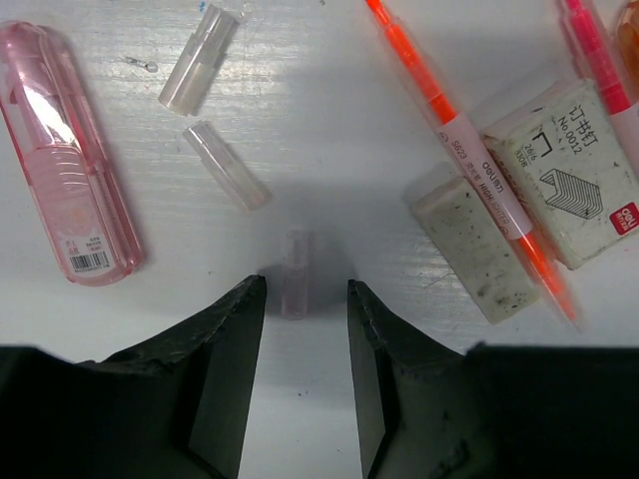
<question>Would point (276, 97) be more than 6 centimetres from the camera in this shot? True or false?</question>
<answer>true</answer>
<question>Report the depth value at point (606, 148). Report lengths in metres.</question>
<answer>0.117 metres</answer>
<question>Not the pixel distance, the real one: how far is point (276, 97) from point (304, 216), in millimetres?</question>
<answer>41 millimetres</answer>
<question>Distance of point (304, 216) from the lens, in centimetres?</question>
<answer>14.1 centimetres</answer>
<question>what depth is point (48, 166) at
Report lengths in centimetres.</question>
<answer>12.4 centimetres</answer>
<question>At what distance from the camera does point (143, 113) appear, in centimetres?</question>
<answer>12.9 centimetres</answer>
